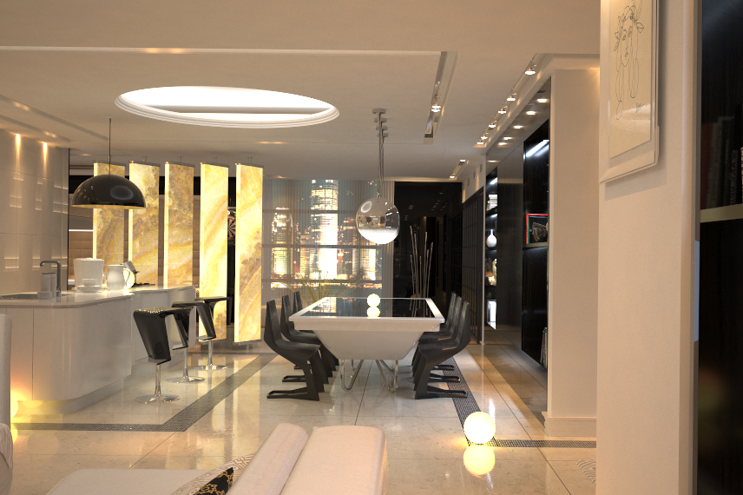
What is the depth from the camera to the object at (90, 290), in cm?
740.0
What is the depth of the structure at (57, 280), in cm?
656.5
